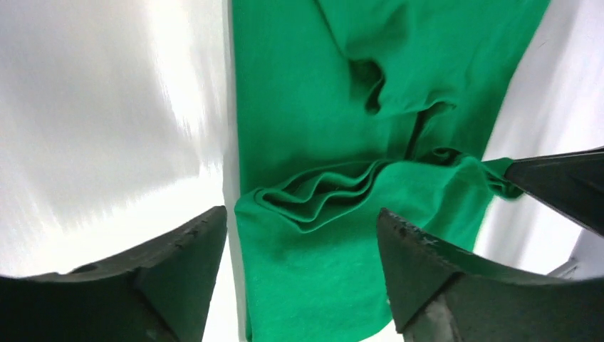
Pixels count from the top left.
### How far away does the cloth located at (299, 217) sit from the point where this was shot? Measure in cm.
18.0 centimeters

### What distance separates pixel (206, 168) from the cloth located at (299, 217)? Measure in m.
0.060 meters

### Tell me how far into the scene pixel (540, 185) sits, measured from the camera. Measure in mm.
217 millimeters

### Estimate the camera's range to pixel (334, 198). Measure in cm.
19.9 centimeters

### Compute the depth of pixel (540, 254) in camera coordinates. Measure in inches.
19.1 inches

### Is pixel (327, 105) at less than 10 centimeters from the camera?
nope

